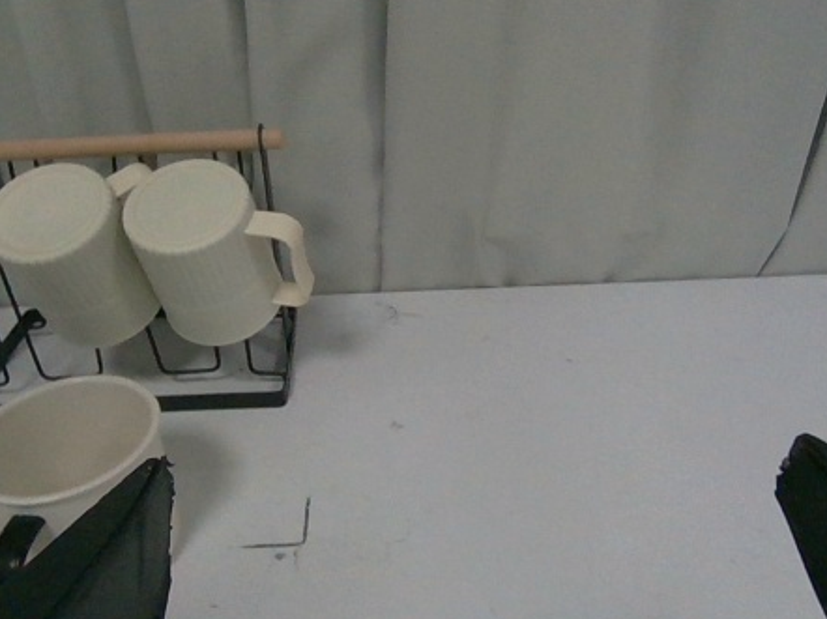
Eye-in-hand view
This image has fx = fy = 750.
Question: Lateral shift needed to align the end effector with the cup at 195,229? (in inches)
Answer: left: 4.6 in

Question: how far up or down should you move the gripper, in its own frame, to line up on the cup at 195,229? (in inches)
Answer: down: 4.2 in

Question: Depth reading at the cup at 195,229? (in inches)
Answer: around 16.4 in

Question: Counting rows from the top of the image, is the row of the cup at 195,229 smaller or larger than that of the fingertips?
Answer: smaller

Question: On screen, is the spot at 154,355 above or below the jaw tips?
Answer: above

